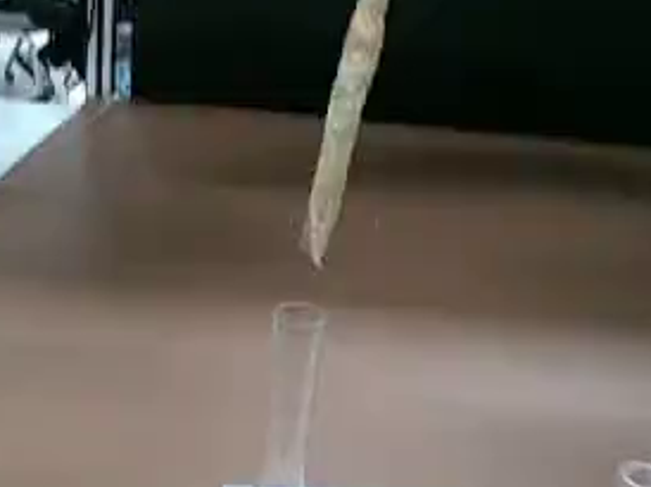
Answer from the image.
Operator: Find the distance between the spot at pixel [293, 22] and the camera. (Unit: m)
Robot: About 1.47 metres from the camera.
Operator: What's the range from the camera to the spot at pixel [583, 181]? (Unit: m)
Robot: Roughly 1.27 metres from the viewpoint.
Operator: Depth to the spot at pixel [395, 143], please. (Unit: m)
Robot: Estimated at 1.36 metres.
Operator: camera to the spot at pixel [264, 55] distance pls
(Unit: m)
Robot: Close to 1.48 metres.
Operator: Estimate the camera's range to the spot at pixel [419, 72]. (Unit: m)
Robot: Estimated at 1.50 metres.
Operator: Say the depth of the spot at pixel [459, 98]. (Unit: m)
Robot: Roughly 1.51 metres from the viewpoint.
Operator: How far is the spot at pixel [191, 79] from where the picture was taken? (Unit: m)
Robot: Depth: 1.49 metres.
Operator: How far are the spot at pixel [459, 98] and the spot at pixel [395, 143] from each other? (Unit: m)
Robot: About 0.21 metres, straight-line.
